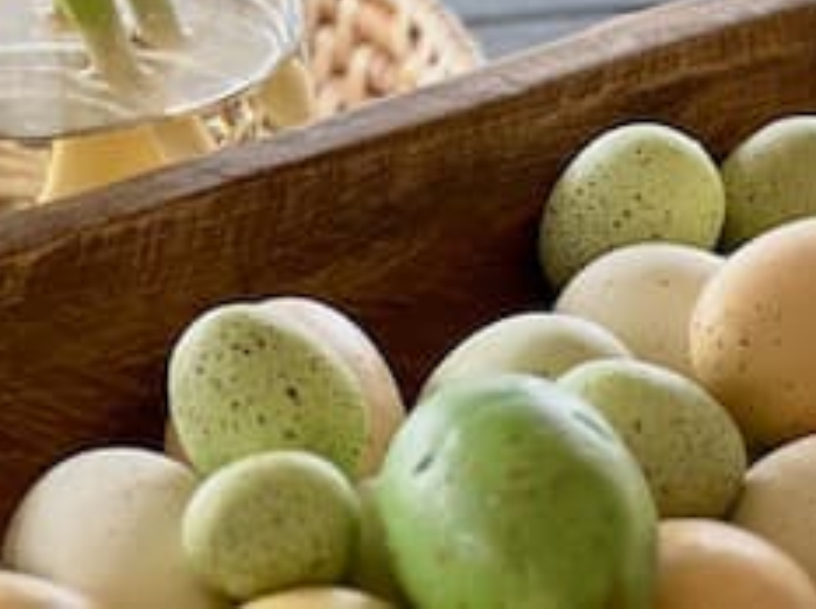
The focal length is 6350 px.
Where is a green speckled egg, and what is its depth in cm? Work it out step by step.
Location: (264, 393)
Edge pixels: (173, 365), (365, 421)
Size in the image = sqrt((365 - 173)^2 + (421 - 365)^2) = 200 px
Actual size ≈ 3.6 cm
Distance from the camera = focal length * actual size / size in the image = 6350 * 3.6 / 200 = 114.3 cm
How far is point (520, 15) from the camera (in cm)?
158.9
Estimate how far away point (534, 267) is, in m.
1.255
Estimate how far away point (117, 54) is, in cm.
130.5
